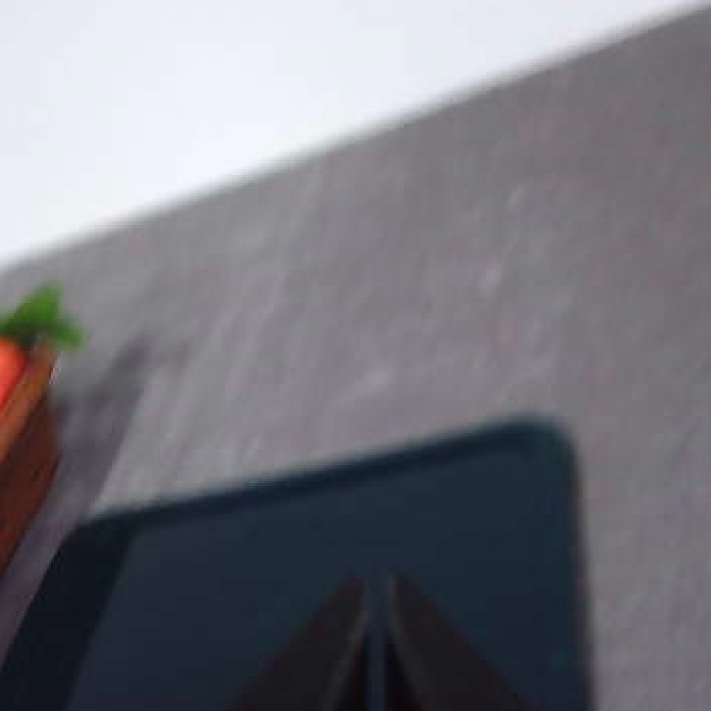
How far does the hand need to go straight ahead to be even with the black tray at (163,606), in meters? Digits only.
0.244
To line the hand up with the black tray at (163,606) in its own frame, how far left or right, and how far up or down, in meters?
left: 0.094, down: 0.172
